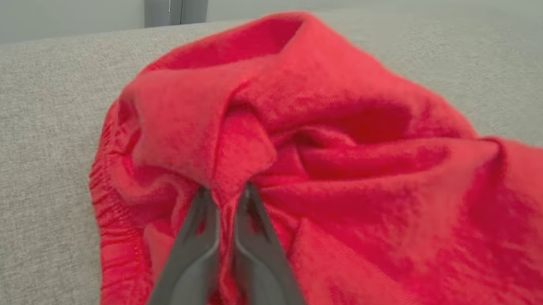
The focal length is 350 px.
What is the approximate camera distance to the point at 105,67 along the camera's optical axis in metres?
0.217

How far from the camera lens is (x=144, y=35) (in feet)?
0.869

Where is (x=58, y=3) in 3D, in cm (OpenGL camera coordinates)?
(-30.1, 21.5, -46.3)

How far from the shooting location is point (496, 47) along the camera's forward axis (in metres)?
0.392

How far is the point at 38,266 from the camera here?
124 millimetres

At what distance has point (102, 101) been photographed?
19.3 cm

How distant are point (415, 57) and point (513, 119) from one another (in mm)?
89

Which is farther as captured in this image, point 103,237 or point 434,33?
point 434,33

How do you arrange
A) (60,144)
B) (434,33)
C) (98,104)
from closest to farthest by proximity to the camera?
(60,144) → (98,104) → (434,33)

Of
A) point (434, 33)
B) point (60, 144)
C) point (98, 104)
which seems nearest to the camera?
point (60, 144)

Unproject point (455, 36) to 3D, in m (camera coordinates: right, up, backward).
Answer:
(0.181, 0.115, -0.383)

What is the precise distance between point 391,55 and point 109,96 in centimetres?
23.3

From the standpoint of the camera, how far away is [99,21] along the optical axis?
51.4cm

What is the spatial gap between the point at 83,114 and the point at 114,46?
82mm

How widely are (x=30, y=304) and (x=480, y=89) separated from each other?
0.347 m

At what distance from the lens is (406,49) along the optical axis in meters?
0.333

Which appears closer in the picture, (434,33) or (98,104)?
(98,104)

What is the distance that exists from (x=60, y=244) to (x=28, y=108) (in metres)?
0.090

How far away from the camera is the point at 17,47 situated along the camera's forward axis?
8.66 inches

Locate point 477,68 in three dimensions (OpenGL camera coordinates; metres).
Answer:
(0.182, 0.074, -0.344)

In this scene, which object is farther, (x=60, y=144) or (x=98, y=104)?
(x=98, y=104)

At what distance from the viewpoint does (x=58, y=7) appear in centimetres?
46.6

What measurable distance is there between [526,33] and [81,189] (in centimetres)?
50.9
